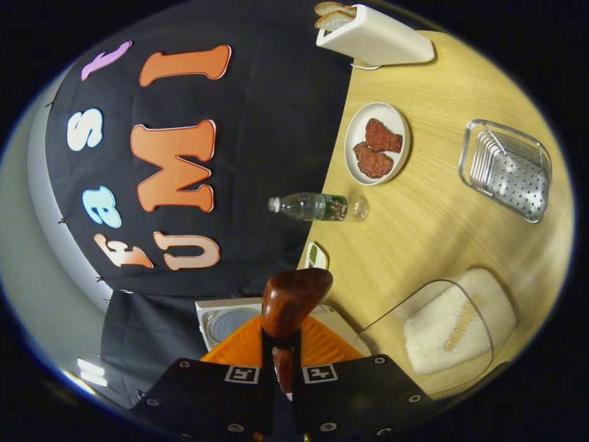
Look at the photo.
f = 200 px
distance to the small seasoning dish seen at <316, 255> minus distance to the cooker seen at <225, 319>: 256 mm
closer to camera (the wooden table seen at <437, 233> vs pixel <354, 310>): The wooden table seen at <437, 233>
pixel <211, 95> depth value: 422 mm
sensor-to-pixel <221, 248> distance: 851 mm
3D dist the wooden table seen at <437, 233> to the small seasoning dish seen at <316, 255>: 481 mm
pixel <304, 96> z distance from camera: 482 mm
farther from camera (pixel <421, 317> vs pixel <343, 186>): Pixel <343, 186>
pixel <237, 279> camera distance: 1020 mm
